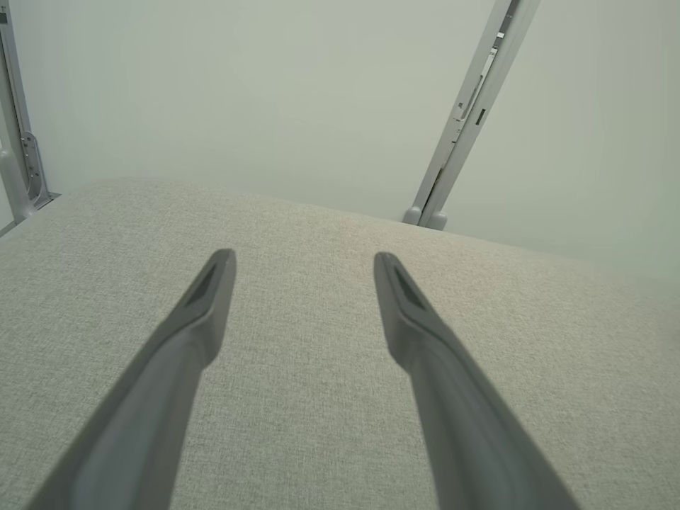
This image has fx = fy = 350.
### How much distance separates the camera from the surface at [484, 354]?
Close to 333 mm.

### Could you estimate how much farther the surface at [607, 216] is from the camera than the surface at [445, 282]?
The surface at [607, 216] sits 522 mm further back.

### Find out if the surface at [16, 197] is farther than 500 mm from the camera
Reply YES or NO.
YES

